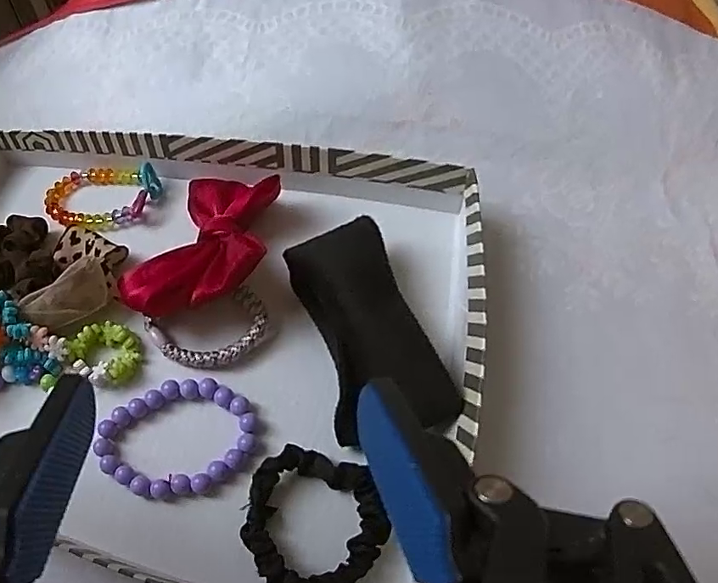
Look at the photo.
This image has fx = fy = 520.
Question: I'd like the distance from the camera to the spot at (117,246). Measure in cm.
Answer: 26.6 cm.

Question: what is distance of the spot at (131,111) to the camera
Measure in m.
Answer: 0.320 m.

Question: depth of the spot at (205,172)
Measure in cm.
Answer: 30.0 cm.

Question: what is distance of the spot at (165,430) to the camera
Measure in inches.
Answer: 8.9 in.

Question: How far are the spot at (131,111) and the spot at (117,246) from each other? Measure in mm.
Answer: 117 mm.

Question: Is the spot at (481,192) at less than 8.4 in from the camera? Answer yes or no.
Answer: No.

